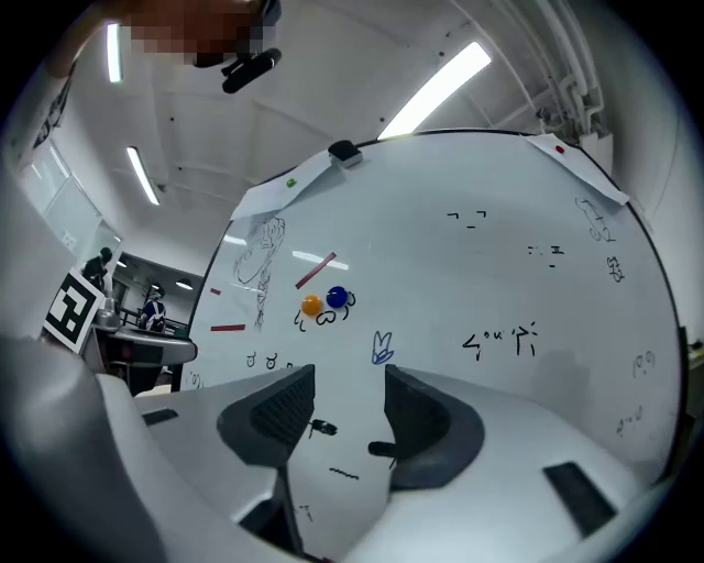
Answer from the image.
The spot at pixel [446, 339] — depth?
15.8cm
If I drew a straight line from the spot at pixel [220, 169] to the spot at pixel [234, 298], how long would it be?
339.6cm
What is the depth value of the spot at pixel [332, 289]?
22.1cm
